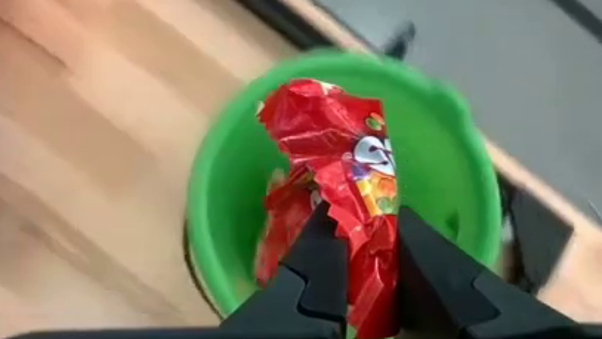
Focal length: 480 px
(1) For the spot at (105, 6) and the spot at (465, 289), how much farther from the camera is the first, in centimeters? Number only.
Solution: 32.0
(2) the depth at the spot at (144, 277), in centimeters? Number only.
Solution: 35.6
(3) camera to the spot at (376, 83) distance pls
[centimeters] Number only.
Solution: 27.8
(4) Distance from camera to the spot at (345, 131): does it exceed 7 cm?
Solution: yep
